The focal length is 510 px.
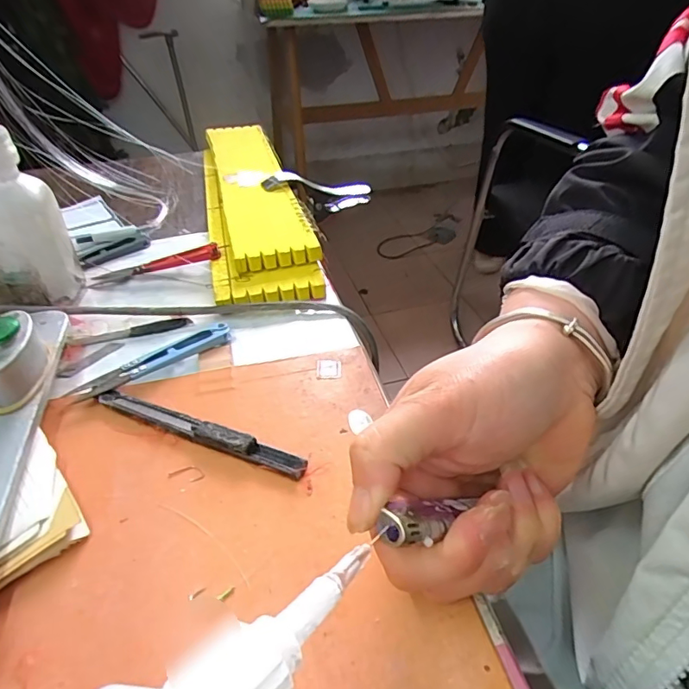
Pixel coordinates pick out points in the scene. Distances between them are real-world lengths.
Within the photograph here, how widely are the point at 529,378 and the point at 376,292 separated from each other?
1428 mm

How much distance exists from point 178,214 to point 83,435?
0.284 metres

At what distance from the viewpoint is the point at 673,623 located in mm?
182

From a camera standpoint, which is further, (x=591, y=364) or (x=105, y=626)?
(x=591, y=364)

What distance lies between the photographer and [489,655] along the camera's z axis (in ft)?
0.592

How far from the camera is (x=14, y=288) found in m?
0.339

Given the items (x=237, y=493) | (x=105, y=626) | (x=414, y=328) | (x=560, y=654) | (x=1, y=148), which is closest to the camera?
(x=105, y=626)

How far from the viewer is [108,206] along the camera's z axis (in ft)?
1.629

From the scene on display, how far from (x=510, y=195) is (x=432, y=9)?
29.00 inches

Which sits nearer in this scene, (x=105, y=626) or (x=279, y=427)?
(x=105, y=626)

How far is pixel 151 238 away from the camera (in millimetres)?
446

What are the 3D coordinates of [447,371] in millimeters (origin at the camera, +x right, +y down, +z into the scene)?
(38, 10, 186)

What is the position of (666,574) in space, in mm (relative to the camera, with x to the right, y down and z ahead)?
(115, 82, 181)

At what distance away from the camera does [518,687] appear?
175 millimetres

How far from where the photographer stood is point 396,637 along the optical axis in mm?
187

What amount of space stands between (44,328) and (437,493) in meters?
0.261

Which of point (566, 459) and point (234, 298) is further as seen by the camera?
point (234, 298)

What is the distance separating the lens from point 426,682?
0.575 feet

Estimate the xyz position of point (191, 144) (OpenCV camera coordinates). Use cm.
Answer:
(-57.2, -74.7, 188.8)

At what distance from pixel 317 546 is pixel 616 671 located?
0.126m

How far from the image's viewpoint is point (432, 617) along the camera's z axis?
191 millimetres

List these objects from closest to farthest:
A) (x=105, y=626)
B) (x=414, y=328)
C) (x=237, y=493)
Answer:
(x=105, y=626) < (x=237, y=493) < (x=414, y=328)

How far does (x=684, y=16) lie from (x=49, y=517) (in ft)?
1.338
